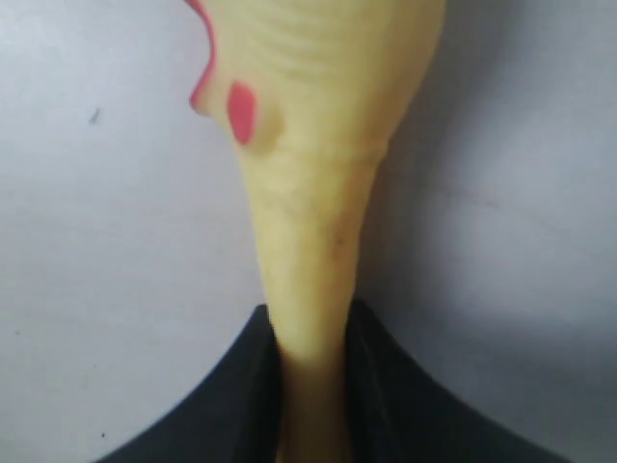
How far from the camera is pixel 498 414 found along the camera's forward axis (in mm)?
116

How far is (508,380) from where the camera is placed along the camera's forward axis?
0.109 metres

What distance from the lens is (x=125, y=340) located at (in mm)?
116

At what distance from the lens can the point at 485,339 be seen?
11.2cm

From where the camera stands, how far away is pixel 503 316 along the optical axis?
0.108m

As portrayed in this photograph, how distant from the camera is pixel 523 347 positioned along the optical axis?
105 millimetres

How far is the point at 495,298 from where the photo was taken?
10.8 cm

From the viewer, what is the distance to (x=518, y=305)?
0.107 m
